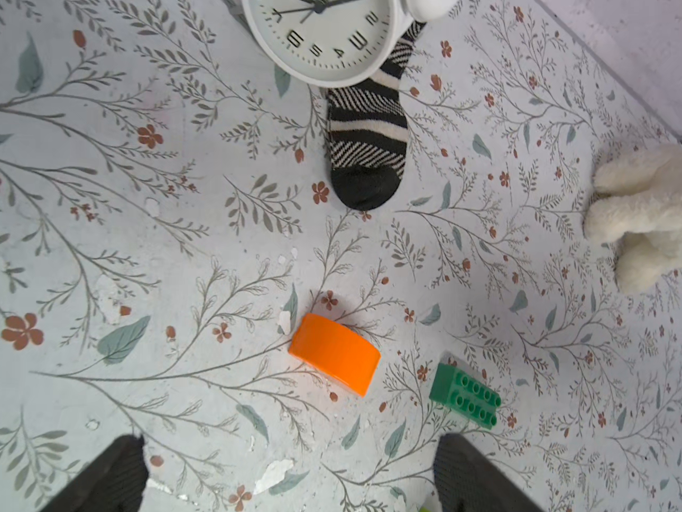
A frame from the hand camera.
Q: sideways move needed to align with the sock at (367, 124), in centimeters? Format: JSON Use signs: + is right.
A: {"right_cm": 5.5}
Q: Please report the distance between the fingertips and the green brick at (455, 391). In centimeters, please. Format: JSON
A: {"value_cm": 25.1}
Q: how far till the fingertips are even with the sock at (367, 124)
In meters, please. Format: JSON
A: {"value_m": 0.236}
